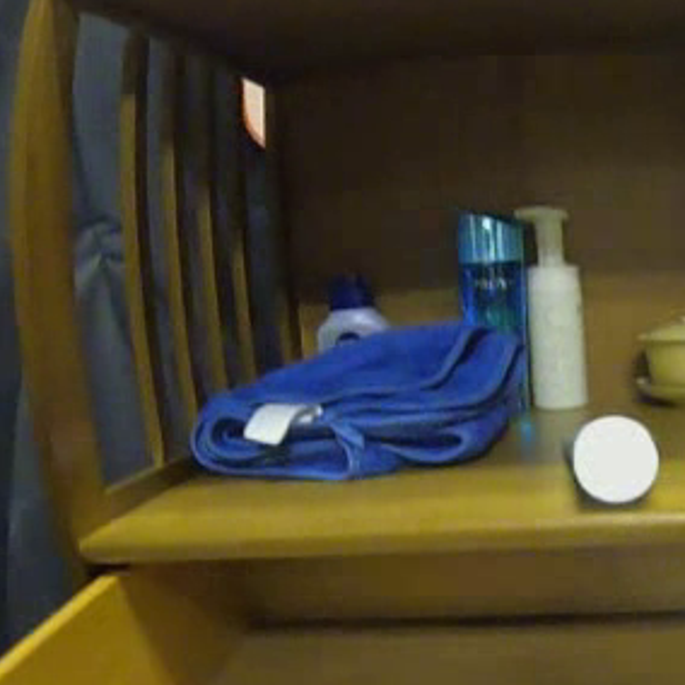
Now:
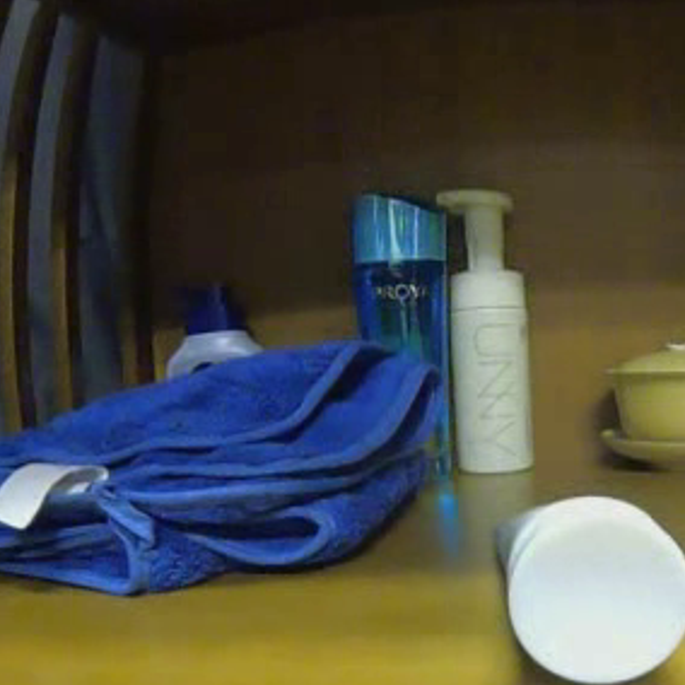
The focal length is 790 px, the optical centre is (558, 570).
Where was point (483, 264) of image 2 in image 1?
[549, 260]
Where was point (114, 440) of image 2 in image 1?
[323, 388]
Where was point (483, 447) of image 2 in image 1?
[552, 390]
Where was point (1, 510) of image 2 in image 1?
[254, 433]
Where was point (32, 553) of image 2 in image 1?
[268, 460]
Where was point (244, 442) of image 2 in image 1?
[413, 389]
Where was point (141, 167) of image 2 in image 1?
[280, 179]
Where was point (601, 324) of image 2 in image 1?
[635, 299]
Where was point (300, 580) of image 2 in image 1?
[448, 470]
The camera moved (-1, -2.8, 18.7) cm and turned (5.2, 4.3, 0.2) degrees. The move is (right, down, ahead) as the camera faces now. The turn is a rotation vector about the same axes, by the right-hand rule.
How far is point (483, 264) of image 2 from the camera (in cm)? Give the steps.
Match in image 1: (549, 260)
Lens distortion: too large to triangulate
Depth by eye ≈ 41.8 cm
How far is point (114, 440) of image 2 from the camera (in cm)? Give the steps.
Match in image 1: (323, 388)
Lens distortion: too large to triangulate
Depth by eye ≈ 25.4 cm
